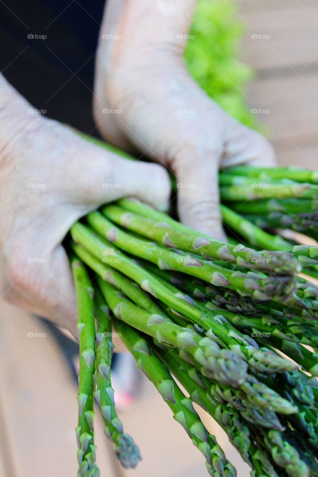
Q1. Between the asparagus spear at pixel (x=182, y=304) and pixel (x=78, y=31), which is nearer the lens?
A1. The asparagus spear at pixel (x=182, y=304).

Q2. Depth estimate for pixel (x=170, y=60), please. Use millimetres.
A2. 504 millimetres.

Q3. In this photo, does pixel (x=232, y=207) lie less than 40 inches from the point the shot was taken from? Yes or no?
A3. Yes.

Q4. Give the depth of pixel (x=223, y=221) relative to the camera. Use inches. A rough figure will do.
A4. 19 inches.

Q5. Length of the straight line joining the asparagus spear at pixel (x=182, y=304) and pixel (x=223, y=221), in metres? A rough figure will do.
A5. 0.13 metres.

